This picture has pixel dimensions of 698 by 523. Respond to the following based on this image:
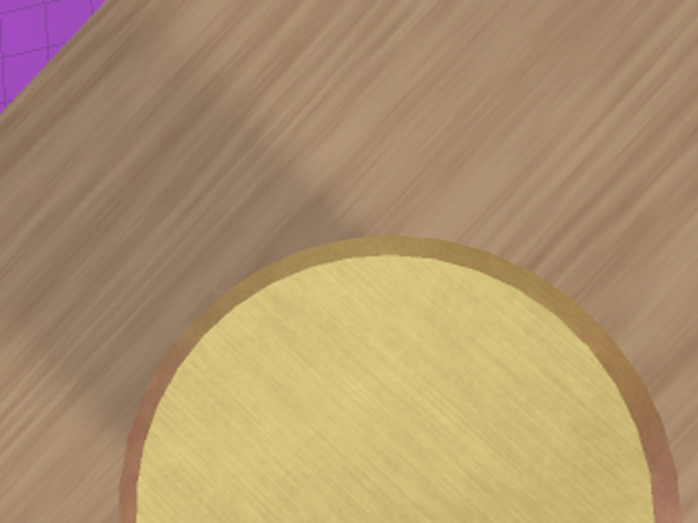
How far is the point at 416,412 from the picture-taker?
4.77 inches

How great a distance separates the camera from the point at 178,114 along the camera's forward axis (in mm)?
259

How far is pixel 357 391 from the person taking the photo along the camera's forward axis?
0.402 ft

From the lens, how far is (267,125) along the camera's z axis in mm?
255

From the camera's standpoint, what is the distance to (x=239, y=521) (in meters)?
0.12

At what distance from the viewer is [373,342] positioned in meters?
0.12

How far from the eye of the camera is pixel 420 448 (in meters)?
0.12

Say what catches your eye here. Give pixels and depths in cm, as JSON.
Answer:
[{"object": "can", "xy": [399, 519], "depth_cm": 11.8}]
